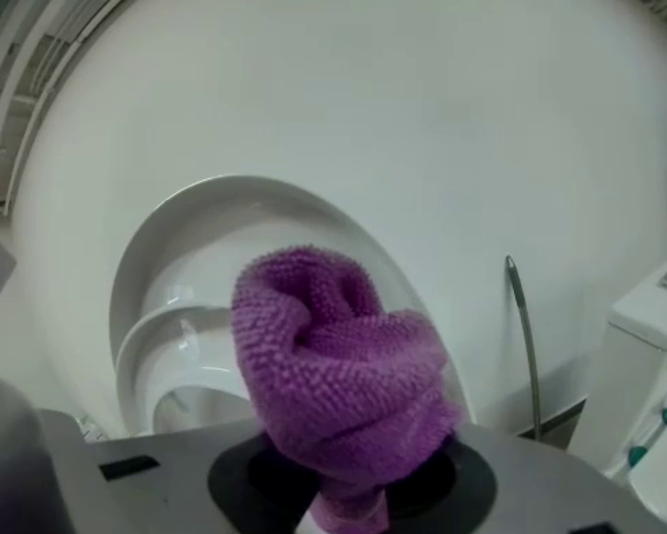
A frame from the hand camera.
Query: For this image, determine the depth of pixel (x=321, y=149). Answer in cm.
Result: 42.3 cm
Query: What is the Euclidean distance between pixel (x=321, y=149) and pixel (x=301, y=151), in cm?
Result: 4.4 cm
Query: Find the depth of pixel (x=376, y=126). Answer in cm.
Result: 40.0 cm
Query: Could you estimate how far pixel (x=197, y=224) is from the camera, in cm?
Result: 18.4 cm
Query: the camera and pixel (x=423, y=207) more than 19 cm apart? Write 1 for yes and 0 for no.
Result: 1
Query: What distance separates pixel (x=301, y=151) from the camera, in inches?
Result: 16.9 in
